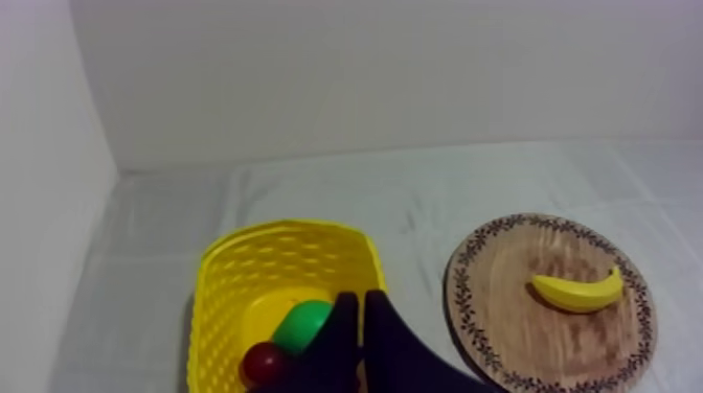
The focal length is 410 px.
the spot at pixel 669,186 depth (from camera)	64 centimeters
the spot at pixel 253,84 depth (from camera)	62 centimeters
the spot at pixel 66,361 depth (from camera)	41 centimeters
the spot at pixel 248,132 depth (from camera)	67 centimeters
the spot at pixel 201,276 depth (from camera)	40 centimeters
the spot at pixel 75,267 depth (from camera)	50 centimeters
